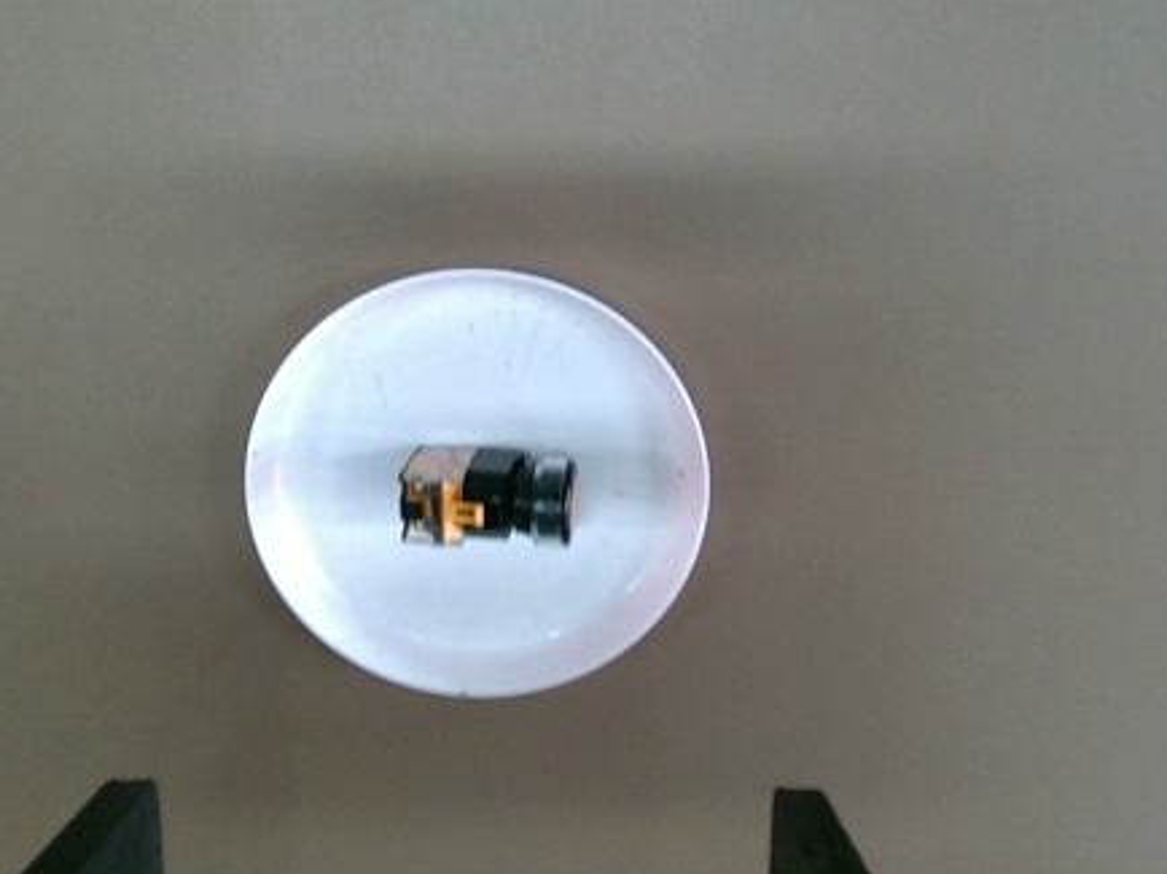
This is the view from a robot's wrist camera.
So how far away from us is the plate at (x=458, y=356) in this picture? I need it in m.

0.413

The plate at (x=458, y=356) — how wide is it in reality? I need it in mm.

186

